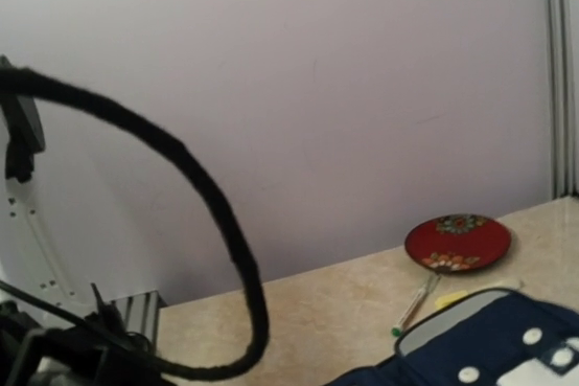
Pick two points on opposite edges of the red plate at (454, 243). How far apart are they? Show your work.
Actual size ~ 15.7 cm
Edges: (406, 248), (510, 236)
Size in pixels = sqrt((510 - 406)**2 + (248 - 236)**2) = 105 px
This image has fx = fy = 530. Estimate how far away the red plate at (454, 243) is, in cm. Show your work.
Depth = focal length * actual size / size in pixels = 530 * 15.7 / 105 = 79.2 cm
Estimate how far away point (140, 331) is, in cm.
72.7
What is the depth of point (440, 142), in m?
0.85
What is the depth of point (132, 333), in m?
0.71
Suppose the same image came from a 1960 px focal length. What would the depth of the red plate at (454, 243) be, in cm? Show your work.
Depth = focal length * actual size / size in pixels = 1960 * 15.7 / 105 = 293.1 cm
